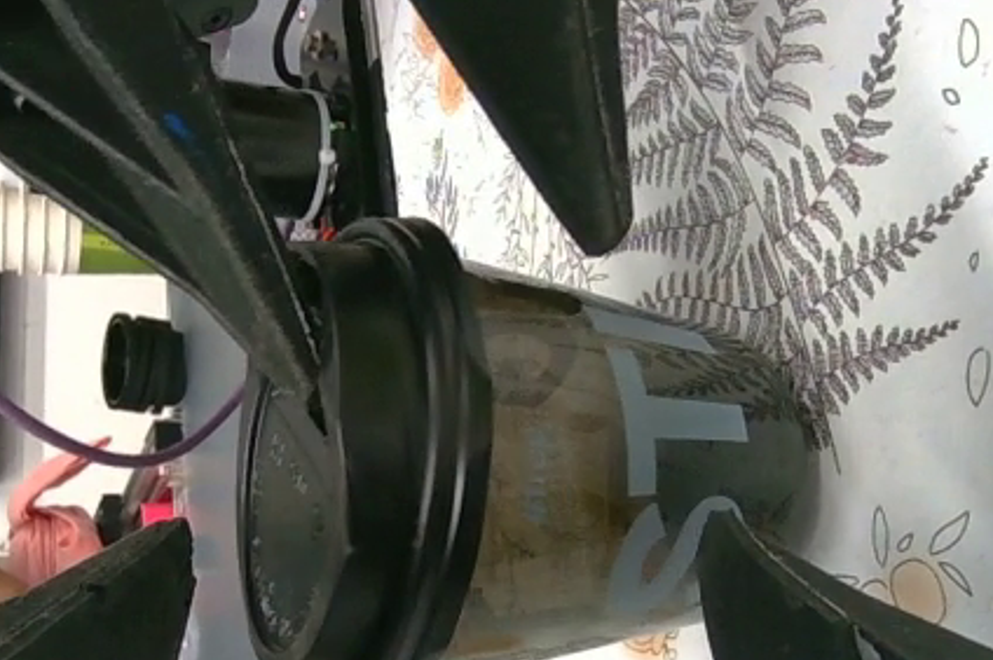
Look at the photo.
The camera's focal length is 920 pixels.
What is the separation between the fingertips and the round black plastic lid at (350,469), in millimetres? The fingertips are 26 millimetres from the round black plastic lid at (350,469).
